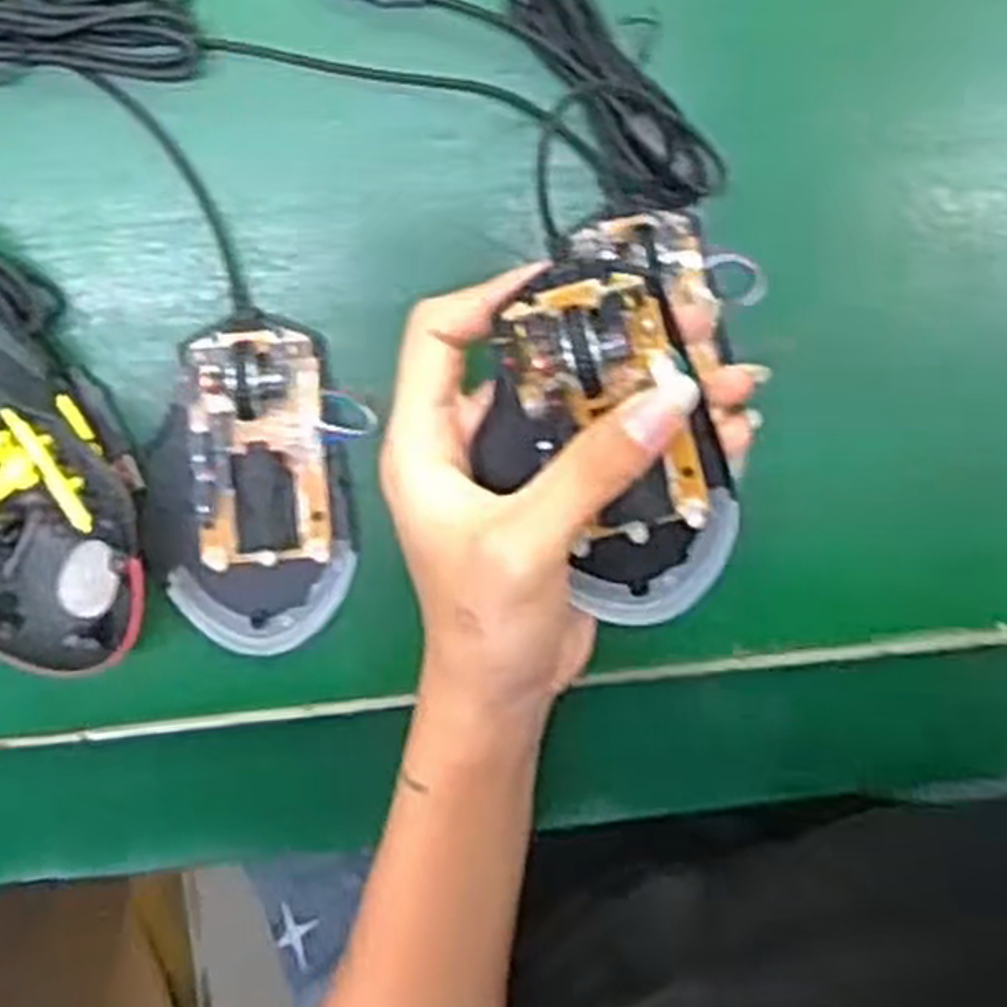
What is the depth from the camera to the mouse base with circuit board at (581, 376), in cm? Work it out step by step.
Edges: (548, 267), (660, 627)
True size across the view ≈ 11.1 cm
Apparent size = sqrt((660 - 548)^2 + (627 - 267)^2) = 377 px
Focal length ≈ 1190 px
Depth = focal length * true size / apparent size = 1190 * 11.1 / 377 = 35.0 cm
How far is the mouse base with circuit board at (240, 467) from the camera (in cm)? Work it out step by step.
Edges: (244, 317), (257, 658)
True size across the view ≈ 11.7 cm
Apparent size = sqrt((257 - 244)^2 + (658 - 317)^2) = 341 px
Depth = focal length * true size / apparent size = 1190 * 11.7 / 341 = 40.8 cm
